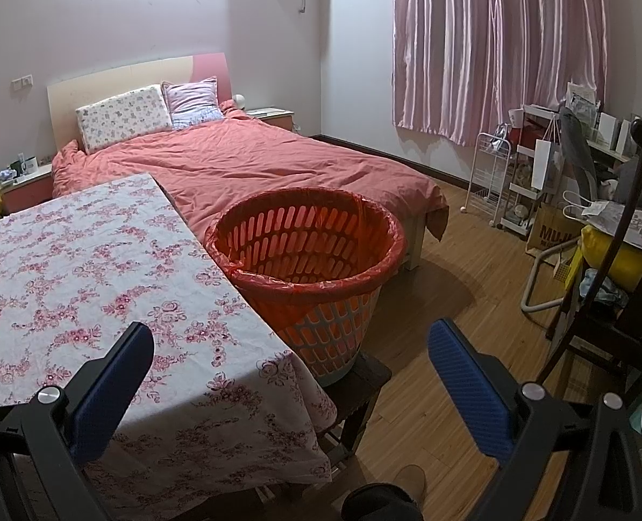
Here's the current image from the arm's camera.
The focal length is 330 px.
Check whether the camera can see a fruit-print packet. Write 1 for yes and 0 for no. 0
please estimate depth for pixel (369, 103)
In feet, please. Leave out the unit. 9.2
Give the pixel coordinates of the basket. (320, 310)
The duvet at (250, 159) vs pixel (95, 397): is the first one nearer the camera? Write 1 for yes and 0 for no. 0
